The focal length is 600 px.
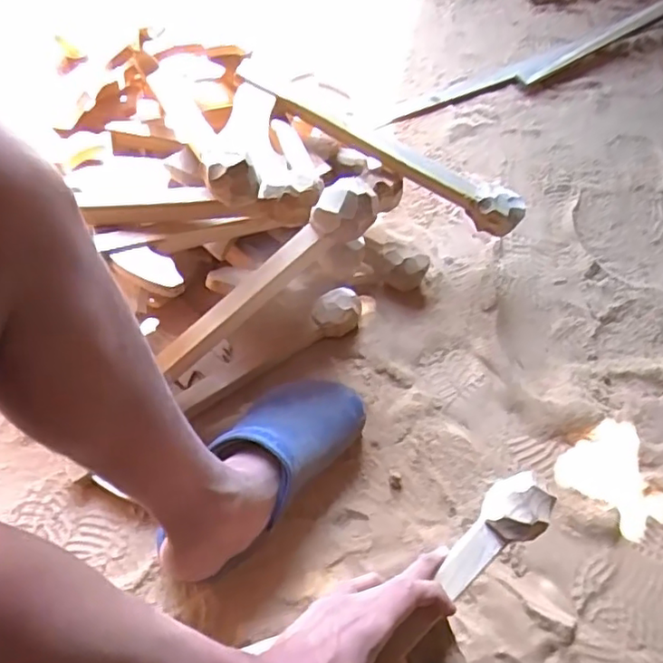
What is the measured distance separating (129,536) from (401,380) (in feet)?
1.162

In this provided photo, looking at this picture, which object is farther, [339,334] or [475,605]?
[339,334]

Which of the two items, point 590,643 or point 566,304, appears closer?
point 590,643

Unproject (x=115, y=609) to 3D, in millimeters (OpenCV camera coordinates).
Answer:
(-115, 148, 322)

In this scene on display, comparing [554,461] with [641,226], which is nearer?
[554,461]

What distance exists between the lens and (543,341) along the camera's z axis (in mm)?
773

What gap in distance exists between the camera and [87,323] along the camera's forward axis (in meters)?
0.362

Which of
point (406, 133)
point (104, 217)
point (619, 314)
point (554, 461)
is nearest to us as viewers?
point (104, 217)

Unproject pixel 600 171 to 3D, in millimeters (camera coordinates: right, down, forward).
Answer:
(390, -231, 874)

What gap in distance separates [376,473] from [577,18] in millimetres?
836

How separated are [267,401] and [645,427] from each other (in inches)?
17.79

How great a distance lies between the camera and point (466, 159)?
0.884m

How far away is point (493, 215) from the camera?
2.343 ft

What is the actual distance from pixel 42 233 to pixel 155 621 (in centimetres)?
22.2

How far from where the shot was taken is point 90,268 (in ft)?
1.139

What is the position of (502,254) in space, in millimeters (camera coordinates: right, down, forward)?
(231, -105, 816)

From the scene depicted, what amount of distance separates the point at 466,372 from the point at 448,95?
45.9 cm

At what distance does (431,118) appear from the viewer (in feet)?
3.023

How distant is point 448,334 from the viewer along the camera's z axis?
0.761 metres

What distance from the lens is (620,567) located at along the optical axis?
653 mm

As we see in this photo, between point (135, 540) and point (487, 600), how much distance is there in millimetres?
376

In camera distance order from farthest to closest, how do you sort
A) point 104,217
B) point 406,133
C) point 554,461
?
point 406,133 > point 554,461 > point 104,217

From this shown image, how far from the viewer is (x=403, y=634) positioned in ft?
1.456
